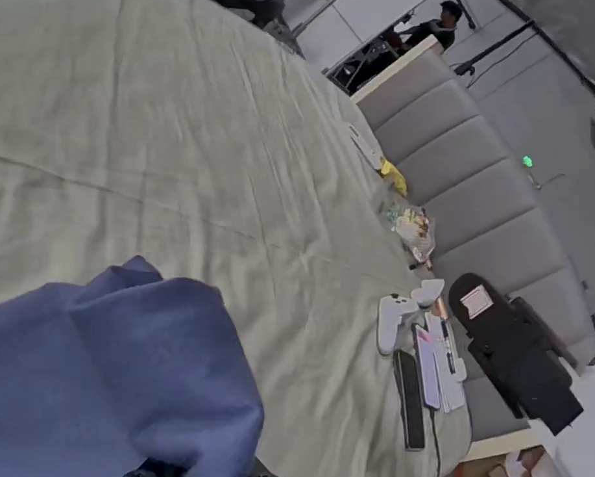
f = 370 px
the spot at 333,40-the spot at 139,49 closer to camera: The spot at 139,49.
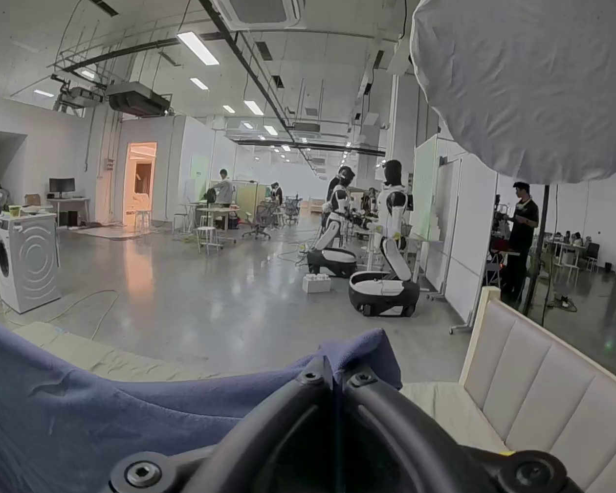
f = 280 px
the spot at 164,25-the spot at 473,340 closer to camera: The spot at 473,340.
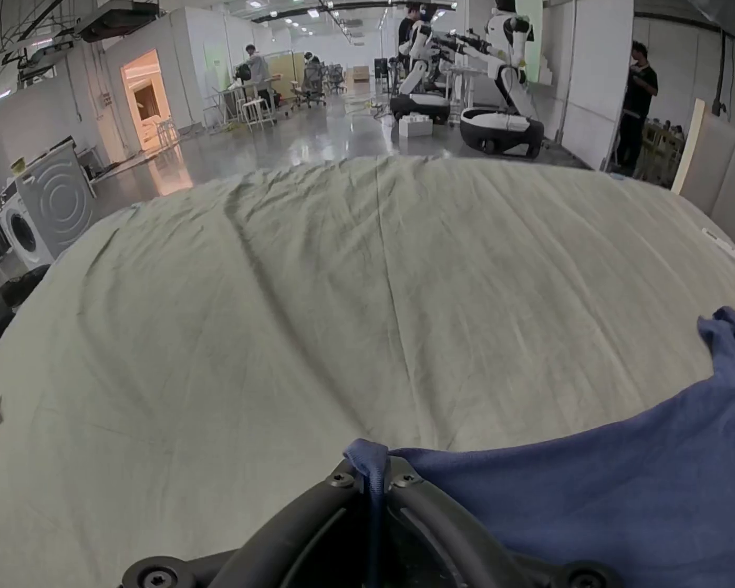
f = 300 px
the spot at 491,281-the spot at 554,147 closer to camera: The spot at 491,281.
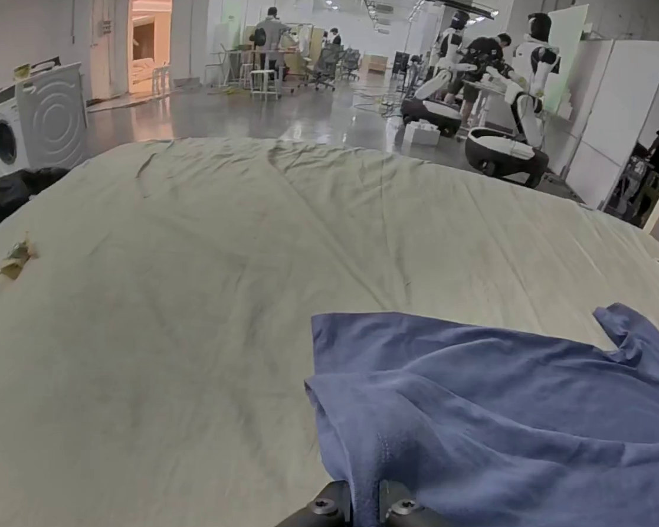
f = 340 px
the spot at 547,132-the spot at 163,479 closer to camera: The spot at 163,479.
